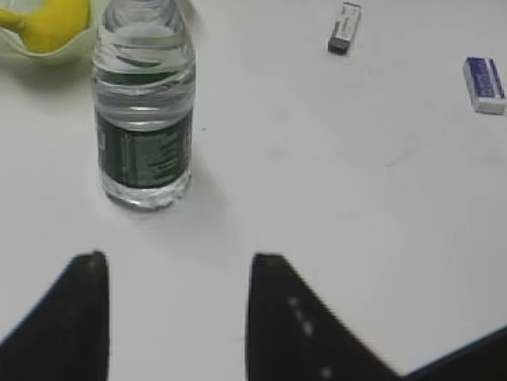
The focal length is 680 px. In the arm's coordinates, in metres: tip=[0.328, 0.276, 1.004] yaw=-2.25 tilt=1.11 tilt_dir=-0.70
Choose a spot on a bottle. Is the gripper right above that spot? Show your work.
Bottle: at (145, 89)
Spot straight below the gripper: below the picture
Gap right in the picture ≈ -0.008 m
Gap up in the picture ≈ 0.191 m
Picture right, in the arm's axes = (cos(yaw), sin(yaw)) = (cos(-2.25), sin(-2.25)) = (-0.628, -0.778)
Picture up, in the arm's axes = (-sin(yaw), cos(yaw)) = (0.778, -0.628)
Move = gap right · picture right + gap up · picture up = -0.008 · (-0.628, -0.778) + 0.191 · (0.778, -0.628) = (0.154, -0.114) m
Goal = tip + move = (0.328, 0.276) + (0.154, -0.114) = (0.482, 0.162) m
Distance to move = √(0.154² + (-0.114)²) = 0.192 m
Lined up (within 0.02 m)? 0.192 ≥ 0.02, so no
